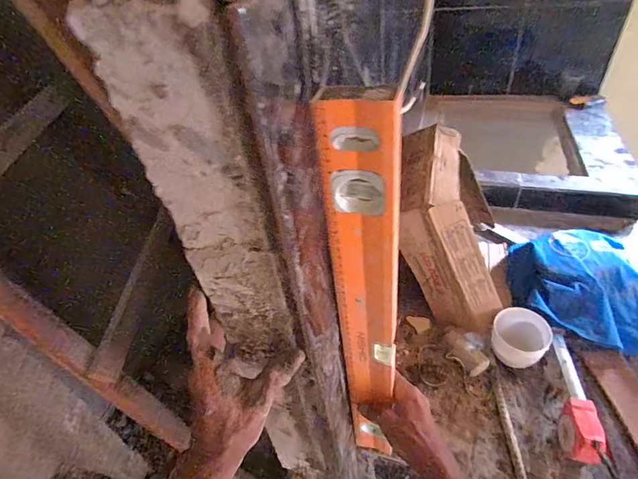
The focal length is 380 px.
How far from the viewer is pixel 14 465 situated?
116.7 cm

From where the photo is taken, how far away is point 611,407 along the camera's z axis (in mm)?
658

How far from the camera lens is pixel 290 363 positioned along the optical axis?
32.3 cm

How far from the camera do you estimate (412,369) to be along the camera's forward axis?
0.76 metres

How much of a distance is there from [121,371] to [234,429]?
2.365ft

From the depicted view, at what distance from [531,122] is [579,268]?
938mm

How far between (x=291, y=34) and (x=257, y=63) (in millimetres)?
48

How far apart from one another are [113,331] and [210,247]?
78.3cm

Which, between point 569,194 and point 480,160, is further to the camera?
point 480,160

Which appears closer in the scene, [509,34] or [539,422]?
[539,422]

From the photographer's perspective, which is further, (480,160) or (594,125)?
(480,160)

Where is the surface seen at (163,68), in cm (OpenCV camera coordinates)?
(-7.8, -8.6, 19.1)

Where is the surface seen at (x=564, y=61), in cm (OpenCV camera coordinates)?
(88.4, -64.1, 136.9)

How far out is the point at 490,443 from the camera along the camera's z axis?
640 millimetres

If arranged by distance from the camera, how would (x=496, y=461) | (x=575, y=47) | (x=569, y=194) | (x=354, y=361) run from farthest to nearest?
(x=575, y=47)
(x=569, y=194)
(x=496, y=461)
(x=354, y=361)

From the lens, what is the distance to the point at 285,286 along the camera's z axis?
0.939 feet

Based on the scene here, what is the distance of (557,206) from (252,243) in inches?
41.44

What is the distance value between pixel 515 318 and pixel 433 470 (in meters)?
0.43

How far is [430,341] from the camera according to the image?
0.78 meters

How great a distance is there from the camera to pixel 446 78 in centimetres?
145.0

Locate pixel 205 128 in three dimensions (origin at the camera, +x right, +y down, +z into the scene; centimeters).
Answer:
(-6.2, -6.1, 20.7)

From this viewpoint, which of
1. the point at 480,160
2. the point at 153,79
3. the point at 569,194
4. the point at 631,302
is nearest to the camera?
the point at 153,79

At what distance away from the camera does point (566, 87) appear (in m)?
1.41
